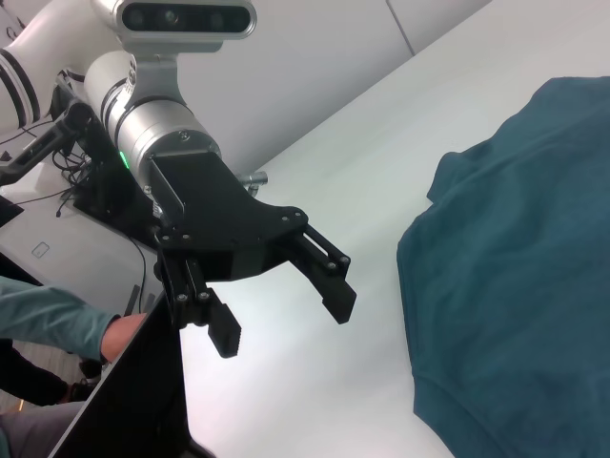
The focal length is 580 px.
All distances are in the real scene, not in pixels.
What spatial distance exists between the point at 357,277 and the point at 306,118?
37.5cm

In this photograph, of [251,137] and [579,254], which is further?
[251,137]

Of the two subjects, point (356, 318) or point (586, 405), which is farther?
point (356, 318)

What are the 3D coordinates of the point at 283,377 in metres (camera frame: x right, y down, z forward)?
(-0.021, 0.114, 0.452)

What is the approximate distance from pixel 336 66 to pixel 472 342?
50.8cm

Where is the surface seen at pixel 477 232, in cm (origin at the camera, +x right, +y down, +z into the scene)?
(12.6, 0.1, 44.1)

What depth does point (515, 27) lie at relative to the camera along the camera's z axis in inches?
26.61

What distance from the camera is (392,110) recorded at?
69.5 centimetres

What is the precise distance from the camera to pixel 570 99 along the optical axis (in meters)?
0.503

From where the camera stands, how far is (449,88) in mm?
652

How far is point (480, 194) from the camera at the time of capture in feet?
1.521

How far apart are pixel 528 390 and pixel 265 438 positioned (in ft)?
0.615

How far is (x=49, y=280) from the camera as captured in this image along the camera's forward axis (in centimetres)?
169.7

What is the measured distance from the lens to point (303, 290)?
52.4 centimetres

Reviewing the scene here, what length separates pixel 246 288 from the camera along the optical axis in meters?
0.584

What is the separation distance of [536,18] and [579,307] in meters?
0.434

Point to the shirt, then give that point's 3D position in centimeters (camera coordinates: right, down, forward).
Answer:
(515, 285), at (13.6, 3.7, 38.7)

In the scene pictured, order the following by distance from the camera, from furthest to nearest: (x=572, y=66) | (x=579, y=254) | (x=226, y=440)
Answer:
1. (x=572, y=66)
2. (x=226, y=440)
3. (x=579, y=254)
